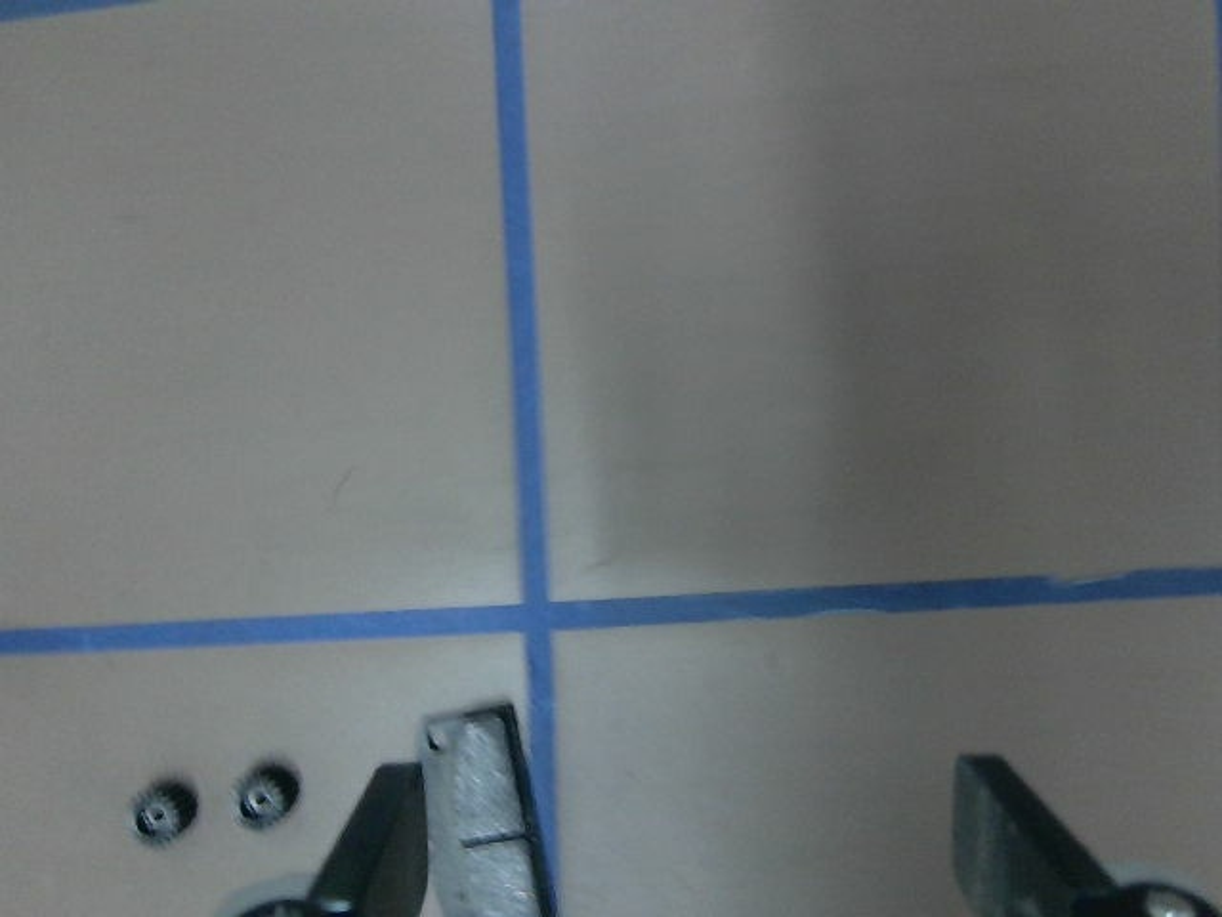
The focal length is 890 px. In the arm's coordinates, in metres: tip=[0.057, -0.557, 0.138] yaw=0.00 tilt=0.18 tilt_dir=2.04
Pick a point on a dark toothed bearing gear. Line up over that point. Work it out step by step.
Dark toothed bearing gear: at (163, 810)
Spot straight below the gripper: (691, 645)
Error right in the picture ≈ -0.194 m
Error up in the picture ≈ -0.057 m
Picture right, in the arm's axes = (cos(yaw), sin(yaw)) = (cos(0.00), sin(0.00)) = (1.000, 0.000)
Picture up, in the arm's axes = (-sin(yaw), cos(yaw)) = (0.000, 1.000)
Move = error right × picture right + error up × picture up = -0.194 × (1.000, 0.000) + (-0.057) × (0.000, 1.000) = (-0.194, -0.057) m
Goal = tip + move = (0.057, -0.557) + (-0.194, -0.057) = (-0.137, -0.614) m
Length of the move = √((-0.194)² + (-0.057)²) = 0.202 m
Lined up to begin with (within 0.02 m)? 0.202 ≥ 0.02, so no
